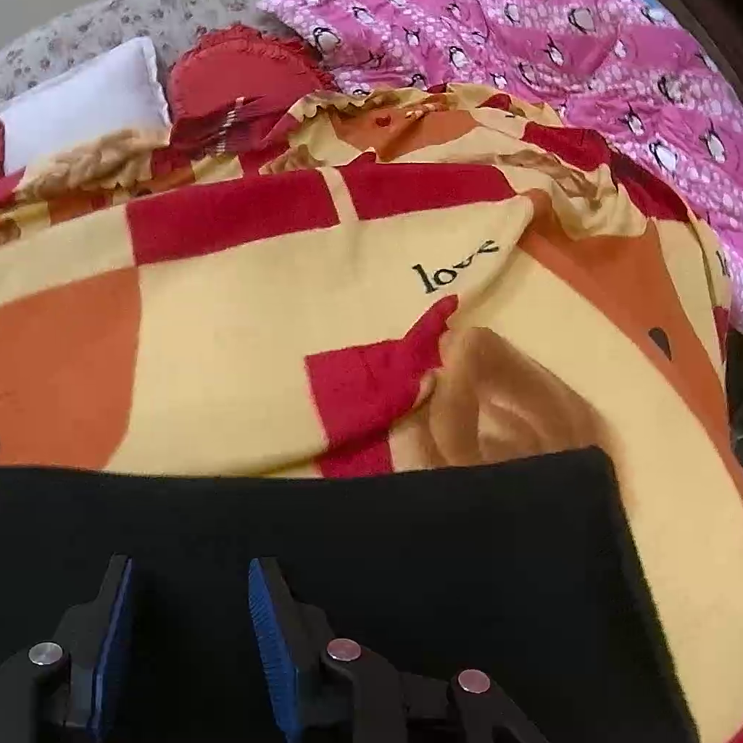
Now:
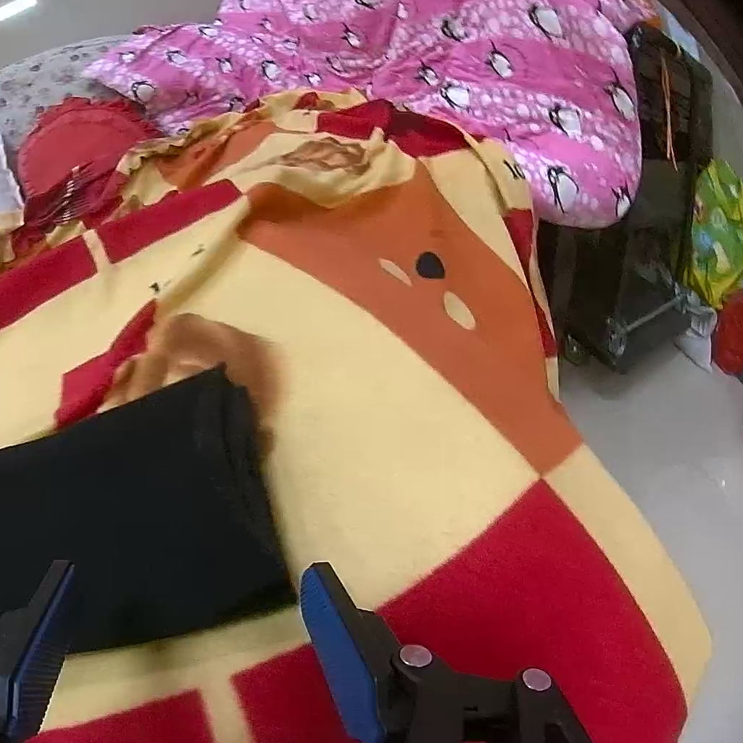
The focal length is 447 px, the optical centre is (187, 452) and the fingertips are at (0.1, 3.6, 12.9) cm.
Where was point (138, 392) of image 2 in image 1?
[444, 428]
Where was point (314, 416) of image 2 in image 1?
[656, 521]
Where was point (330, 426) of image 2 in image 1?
[678, 541]
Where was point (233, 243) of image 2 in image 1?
[516, 250]
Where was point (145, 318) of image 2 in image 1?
[440, 317]
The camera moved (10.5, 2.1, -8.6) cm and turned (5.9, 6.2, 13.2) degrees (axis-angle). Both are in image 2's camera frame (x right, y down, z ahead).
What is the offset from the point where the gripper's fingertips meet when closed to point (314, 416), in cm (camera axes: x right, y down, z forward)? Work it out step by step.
In image 1: (656, 521)
Lens distortion: too large to triangulate
Depth ≈ 18.5 cm
Right of the camera ≈ 5.4 cm
Down from the camera ≈ -1.6 cm
From the fingertips = (right, down, depth) - fingertips = (5.4, -1.6, 18.5) - (0.1, 3.6, 12.9) = (5.3, -5.2, 5.6) cm
If I closed now, would that point be between the fingertips? no
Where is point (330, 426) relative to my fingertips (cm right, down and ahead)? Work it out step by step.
In image 1: (678, 541)
Lens distortion: too large to triangulate
Depth ≈ 17.8 cm
Right of the camera ≈ 5.9 cm
Down from the camera ≈ -1.1 cm
From the fingertips = (right, down, depth) - fingertips = (5.9, -1.1, 17.8) - (0.1, 3.6, 12.9) = (5.8, -4.7, 4.9) cm
If I closed now, would that point be between the fingertips? no
